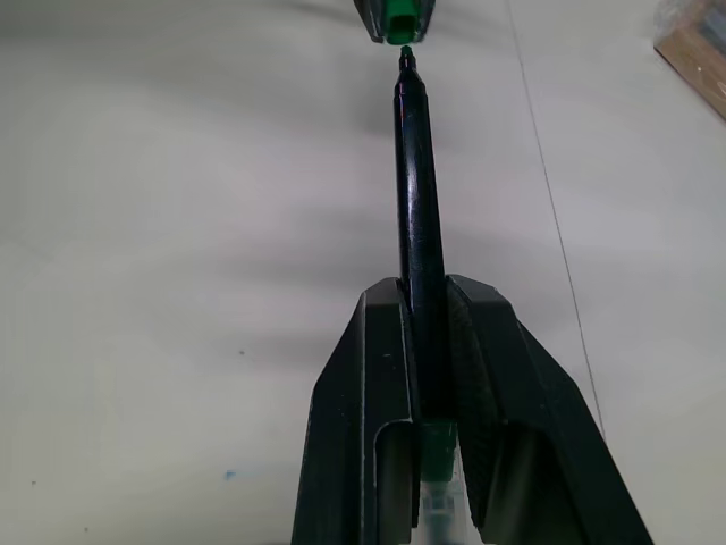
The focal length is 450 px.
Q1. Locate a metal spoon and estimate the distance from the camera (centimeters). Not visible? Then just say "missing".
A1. missing

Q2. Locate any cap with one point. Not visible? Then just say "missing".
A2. (399, 22)

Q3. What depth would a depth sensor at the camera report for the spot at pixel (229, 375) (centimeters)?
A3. 18

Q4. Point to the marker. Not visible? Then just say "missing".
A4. (418, 204)

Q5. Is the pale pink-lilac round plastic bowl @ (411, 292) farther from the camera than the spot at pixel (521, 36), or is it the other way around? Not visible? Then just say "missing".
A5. missing

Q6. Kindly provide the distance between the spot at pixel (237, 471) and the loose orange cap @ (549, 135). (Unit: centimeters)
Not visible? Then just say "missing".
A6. missing

